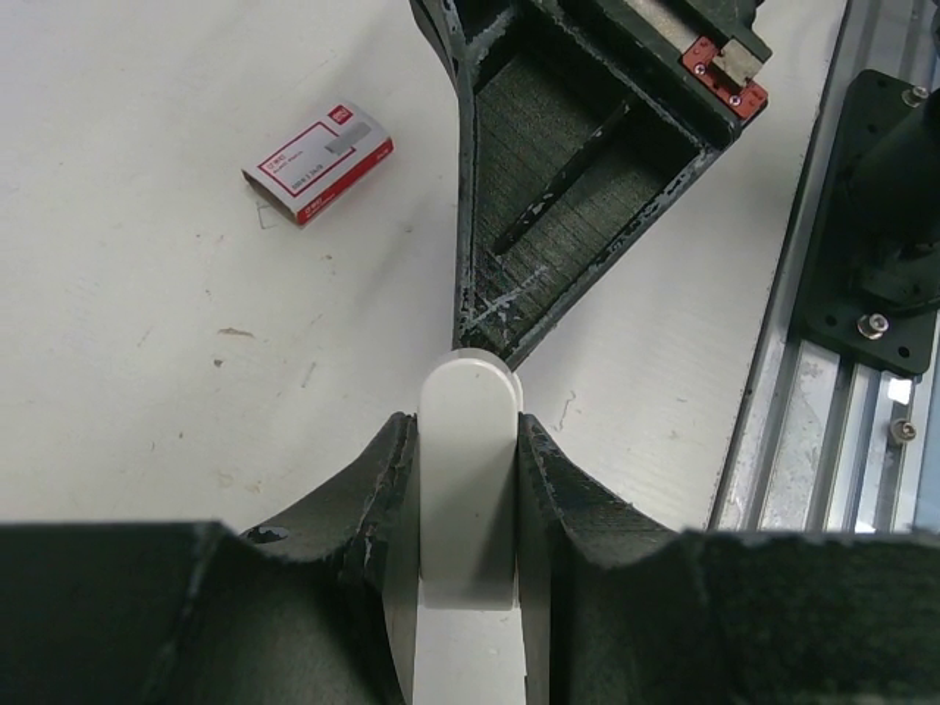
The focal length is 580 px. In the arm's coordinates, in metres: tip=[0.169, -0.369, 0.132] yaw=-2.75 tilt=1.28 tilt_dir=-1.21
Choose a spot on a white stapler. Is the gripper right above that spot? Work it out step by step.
White stapler: at (470, 513)
Going straight down, the gripper lands at: (471, 428)
Offset right in the picture ≈ -0.001 m
Offset up in the picture ≈ -0.024 m
Picture right, in the arm's axes = (cos(yaw), sin(yaw)) = (cos(-2.75), sin(-2.75)) = (-0.924, -0.382)
Picture up, in the arm's axes = (-sin(yaw), cos(yaw)) = (0.382, -0.924)
Move = offset right × picture right + offset up × picture up = -0.001 × (-0.924, -0.382) + (-0.024) × (0.382, -0.924) = (-0.008, 0.023) m
Goal = tip + move = (0.169, -0.369) + (-0.008, 0.023) = (0.161, -0.346) m
Distance to move = √((-0.008)² + 0.023²) = 0.024 m
Lined up (within 0.02 m)? 0.024 ≥ 0.02, so no
